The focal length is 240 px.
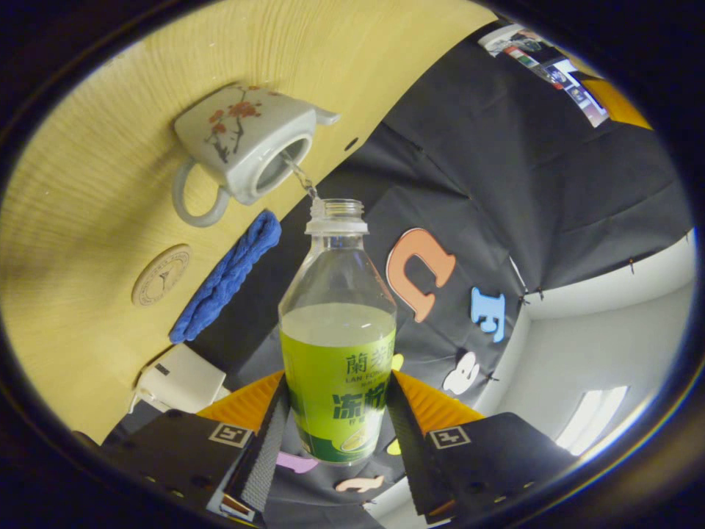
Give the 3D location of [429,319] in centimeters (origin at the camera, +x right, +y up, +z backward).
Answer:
(30.6, -24.7, -87.2)

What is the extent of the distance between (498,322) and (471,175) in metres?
0.89

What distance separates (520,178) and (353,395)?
3.271 feet

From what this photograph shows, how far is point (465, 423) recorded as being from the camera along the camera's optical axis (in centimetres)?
6.4

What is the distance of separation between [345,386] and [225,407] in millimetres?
59

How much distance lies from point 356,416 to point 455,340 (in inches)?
39.71

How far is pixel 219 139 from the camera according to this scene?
0.245 feet

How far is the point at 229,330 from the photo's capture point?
0.56 m

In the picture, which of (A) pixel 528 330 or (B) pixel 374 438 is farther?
(A) pixel 528 330

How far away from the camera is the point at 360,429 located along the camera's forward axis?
10.2cm

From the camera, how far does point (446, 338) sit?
91.7cm

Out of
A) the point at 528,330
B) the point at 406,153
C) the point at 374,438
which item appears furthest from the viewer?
the point at 528,330

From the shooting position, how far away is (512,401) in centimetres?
145.0

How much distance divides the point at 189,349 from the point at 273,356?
24.7 centimetres

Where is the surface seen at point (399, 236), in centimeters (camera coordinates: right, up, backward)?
(16.7, 11.2, -82.1)

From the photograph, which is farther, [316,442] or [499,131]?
[499,131]

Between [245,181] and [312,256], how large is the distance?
0.173 ft

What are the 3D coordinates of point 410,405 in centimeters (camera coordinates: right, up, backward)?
(2.8, -7.5, -8.9)

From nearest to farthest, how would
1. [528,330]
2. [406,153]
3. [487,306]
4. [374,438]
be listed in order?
[374,438] → [406,153] → [487,306] → [528,330]

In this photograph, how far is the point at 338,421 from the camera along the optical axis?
99mm

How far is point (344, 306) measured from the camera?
0.339 feet

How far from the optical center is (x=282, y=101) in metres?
0.08

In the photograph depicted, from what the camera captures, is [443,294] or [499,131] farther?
[443,294]
